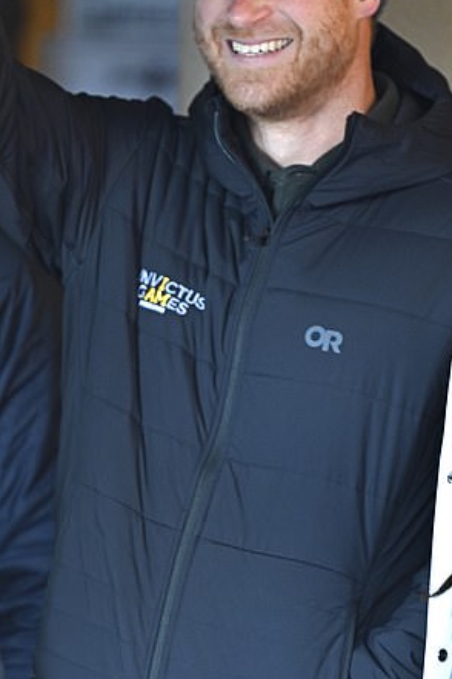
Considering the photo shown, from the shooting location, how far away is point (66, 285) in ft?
22.4

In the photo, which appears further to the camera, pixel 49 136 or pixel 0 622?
pixel 0 622

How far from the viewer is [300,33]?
6779 millimetres

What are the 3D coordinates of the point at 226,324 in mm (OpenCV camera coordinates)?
(1, -21, 6521)

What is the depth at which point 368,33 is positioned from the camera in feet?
23.4

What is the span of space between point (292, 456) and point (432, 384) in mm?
221

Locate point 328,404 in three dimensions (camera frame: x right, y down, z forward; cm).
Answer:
(14, 9, 639)

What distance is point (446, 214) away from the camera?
6660mm

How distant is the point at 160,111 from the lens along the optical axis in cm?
714

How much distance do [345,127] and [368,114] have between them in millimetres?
181

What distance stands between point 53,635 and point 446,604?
2.31 feet

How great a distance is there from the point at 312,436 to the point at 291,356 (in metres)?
0.13

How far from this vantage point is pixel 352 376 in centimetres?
642

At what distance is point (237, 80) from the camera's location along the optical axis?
6.69 m

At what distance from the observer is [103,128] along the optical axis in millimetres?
6925

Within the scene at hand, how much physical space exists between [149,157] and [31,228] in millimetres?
215

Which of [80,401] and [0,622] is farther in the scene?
[0,622]

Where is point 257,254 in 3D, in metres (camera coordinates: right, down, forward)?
(0.04, -0.12, 6.60)

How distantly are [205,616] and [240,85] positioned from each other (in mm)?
853

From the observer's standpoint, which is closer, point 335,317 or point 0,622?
point 335,317

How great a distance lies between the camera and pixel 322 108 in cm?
685
